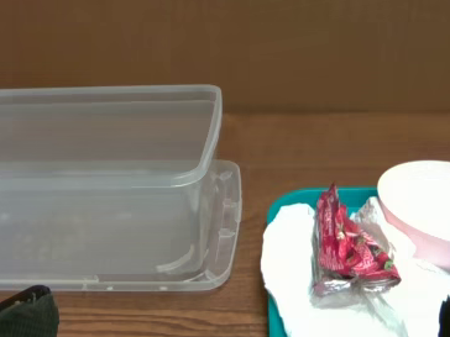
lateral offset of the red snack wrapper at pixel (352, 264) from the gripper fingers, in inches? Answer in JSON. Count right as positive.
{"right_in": 3.0}

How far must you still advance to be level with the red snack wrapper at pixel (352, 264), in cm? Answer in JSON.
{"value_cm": 16.6}

